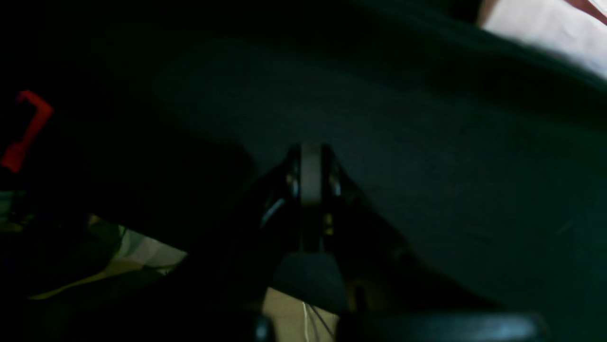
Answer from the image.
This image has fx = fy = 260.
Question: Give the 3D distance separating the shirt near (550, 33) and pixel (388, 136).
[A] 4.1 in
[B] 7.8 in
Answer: A

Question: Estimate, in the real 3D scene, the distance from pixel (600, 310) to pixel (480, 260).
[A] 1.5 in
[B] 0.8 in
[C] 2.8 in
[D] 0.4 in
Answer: C

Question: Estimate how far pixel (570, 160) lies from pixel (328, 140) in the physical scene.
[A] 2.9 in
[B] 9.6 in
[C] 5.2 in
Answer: C

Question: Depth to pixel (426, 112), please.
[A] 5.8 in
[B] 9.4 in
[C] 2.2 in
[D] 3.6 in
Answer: A

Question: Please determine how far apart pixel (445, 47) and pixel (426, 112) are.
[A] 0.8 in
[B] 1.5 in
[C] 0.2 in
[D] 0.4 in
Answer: B

